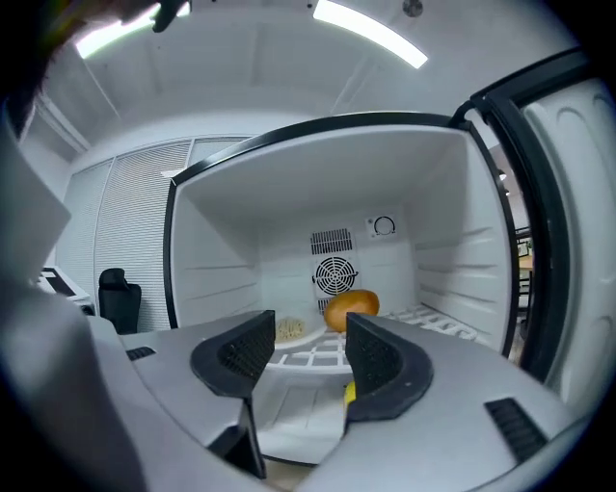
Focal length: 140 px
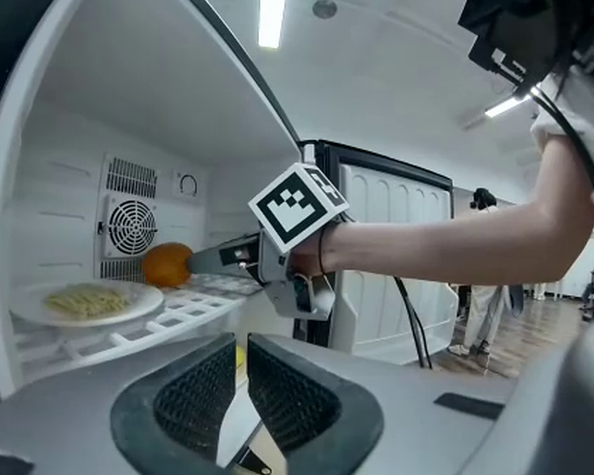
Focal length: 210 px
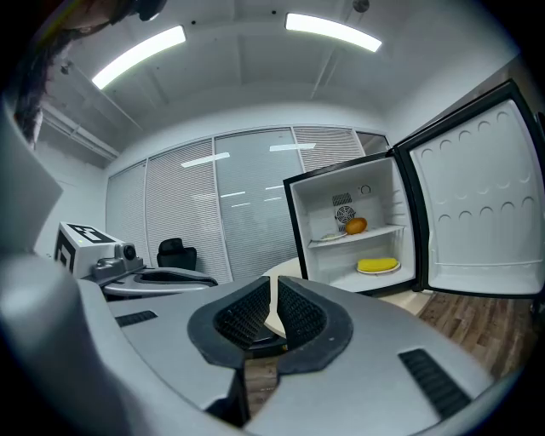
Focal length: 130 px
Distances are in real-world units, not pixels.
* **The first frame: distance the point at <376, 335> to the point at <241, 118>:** 198.0 centimeters
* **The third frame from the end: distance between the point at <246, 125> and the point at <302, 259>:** 170.3 centimeters
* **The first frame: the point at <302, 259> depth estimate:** 32.1 centimeters
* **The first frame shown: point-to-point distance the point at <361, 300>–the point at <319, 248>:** 14.3 centimeters
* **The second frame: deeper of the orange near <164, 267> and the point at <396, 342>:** the point at <396, 342>
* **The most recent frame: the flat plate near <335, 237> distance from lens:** 45.4 centimeters
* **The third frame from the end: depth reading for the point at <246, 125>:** 121.0 centimeters
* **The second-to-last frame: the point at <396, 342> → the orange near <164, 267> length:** 47.8 centimeters
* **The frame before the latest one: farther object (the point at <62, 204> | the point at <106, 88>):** the point at <62, 204>
